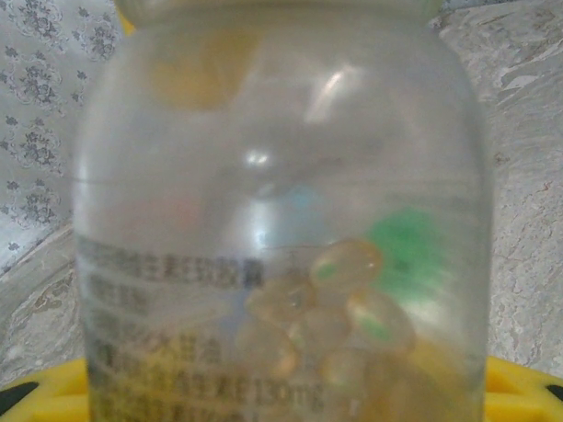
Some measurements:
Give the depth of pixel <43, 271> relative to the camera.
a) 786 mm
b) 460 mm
b

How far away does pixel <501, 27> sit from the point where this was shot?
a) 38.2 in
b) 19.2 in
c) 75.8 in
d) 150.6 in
b

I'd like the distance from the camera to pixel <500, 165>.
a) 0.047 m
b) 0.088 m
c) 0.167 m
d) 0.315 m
d

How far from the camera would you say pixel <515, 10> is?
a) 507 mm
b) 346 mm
a

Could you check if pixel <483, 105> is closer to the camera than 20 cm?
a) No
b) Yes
a

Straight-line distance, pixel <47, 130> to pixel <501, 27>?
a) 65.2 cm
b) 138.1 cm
a

